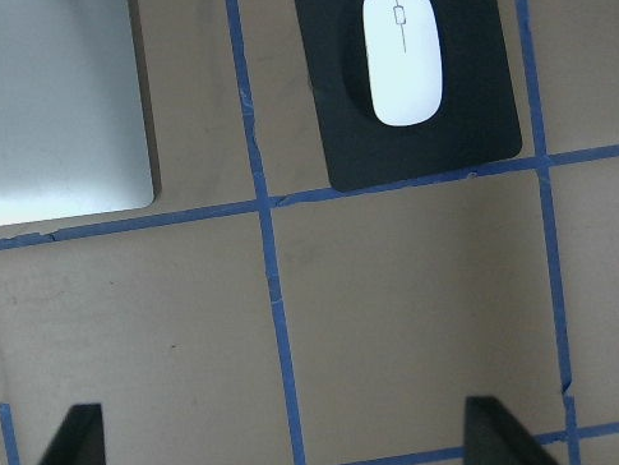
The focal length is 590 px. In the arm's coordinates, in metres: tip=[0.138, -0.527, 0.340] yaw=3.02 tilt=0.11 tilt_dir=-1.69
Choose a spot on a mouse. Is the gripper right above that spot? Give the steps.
Mouse: at (402, 42)
Where the gripper would land: (252, 268)
Offset right in the picture ≈ 0.122 m
Offset up in the picture ≈ 0.179 m
Picture right, in the arm's axes = (cos(yaw), sin(yaw)) = (cos(3.02), sin(3.02)) = (-0.993, 0.121)
Picture up, in the arm's axes = (-sin(yaw), cos(yaw)) = (-0.121, -0.993)
Move = offset right × picture right + offset up × picture up = 0.122 × (-0.993, 0.121) + 0.179 × (-0.121, -0.993) = (-0.143, -0.163) m
New position = tip + move = (0.138, -0.527) + (-0.143, -0.163) = (-0.005, -0.690) m
Length of the move = √((-0.143)² + (-0.163)²) = 0.217 m
Lined up (within 0.02 m)? 0.217 ≥ 0.02, so no
